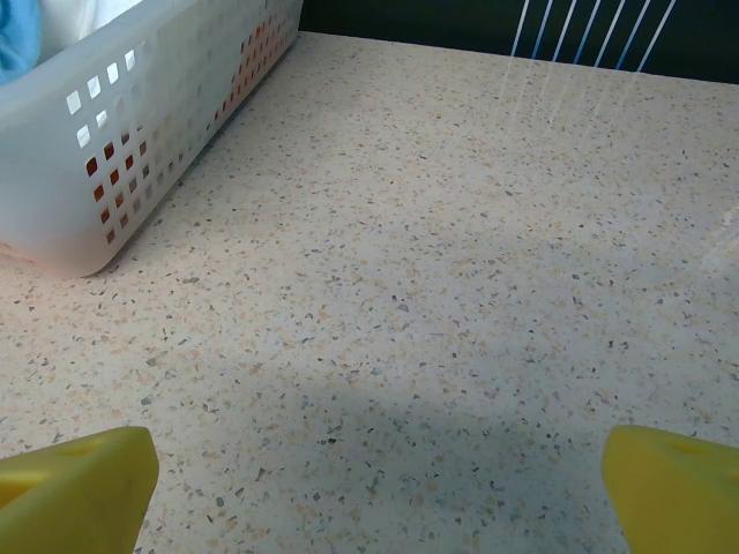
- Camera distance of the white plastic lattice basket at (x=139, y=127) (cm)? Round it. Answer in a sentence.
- The white plastic lattice basket at (x=139, y=127) lies at roughly 19 centimeters from the camera.
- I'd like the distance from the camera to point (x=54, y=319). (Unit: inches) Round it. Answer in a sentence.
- Point (x=54, y=319) lies at roughly 8 inches from the camera.
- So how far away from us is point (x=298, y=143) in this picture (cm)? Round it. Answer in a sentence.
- From the viewpoint of this photo, point (x=298, y=143) is 29 centimeters away.
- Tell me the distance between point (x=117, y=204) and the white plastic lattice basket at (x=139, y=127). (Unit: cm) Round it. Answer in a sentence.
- Point (x=117, y=204) and the white plastic lattice basket at (x=139, y=127) are 3 centimeters apart.
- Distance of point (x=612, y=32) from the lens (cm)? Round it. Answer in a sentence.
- Along the camera's viewing axis, point (x=612, y=32) is 37 centimeters out.
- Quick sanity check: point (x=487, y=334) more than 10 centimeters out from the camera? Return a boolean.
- True
